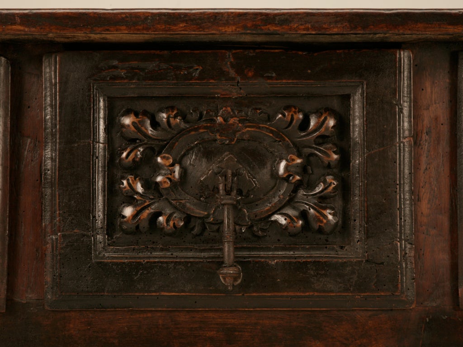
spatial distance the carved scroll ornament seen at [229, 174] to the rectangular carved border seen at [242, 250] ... 0.08 metres
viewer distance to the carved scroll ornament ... 0.87 metres
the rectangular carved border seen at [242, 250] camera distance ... 0.88 metres
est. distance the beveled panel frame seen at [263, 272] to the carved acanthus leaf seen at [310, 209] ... 0.08 metres
